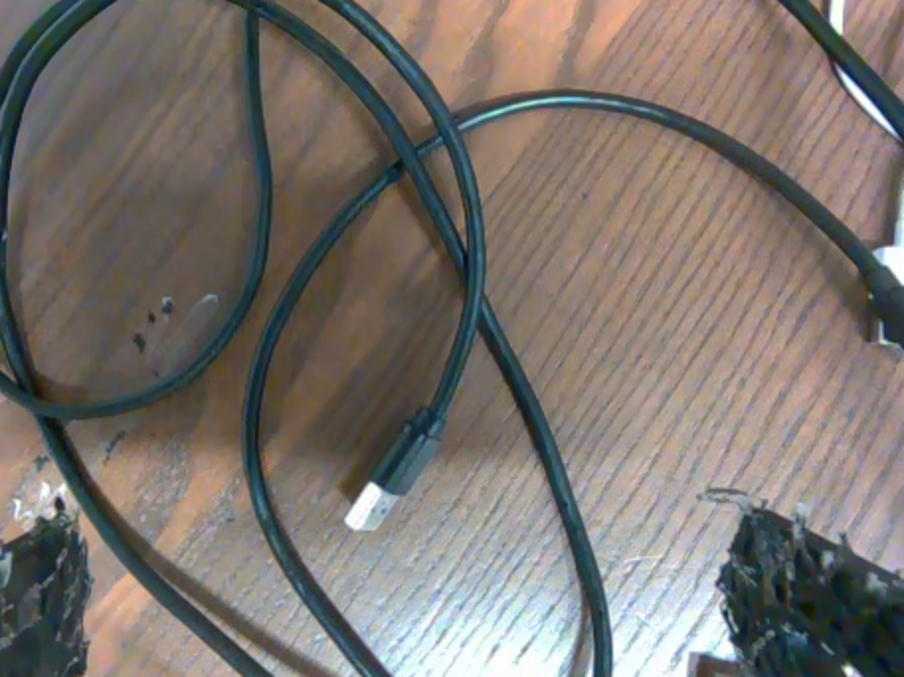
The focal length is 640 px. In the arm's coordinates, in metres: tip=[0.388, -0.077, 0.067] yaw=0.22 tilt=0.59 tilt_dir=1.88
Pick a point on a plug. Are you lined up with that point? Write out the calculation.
Plug: pixel (414, 448)
Where the gripper would land: (410, 521)
Offset right in the image: about 0.002 m
Offset up in the image: about 0.019 m
Image right, in the arm's axes = (cos(yaw), sin(yaw)) = (cos(0.22), sin(0.22)) = (0.976, 0.218)
Image up, in the arm's axes = (-sin(yaw), cos(yaw)) = (-0.218, 0.976)
Move = offset right * image right + offset up * image up = 0.002 * (0.976, 0.218) + 0.019 * (-0.218, 0.976) = (-0.002, 0.019) m
Target = tip + move = (0.388, -0.077) + (-0.002, 0.019) = (0.386, -0.058) m
Length of the move = sqrt((-0.002)^2 + 0.019^2) = 0.019 m
Lined up (within 0.02 m)? 0.019 < 0.02, so yes
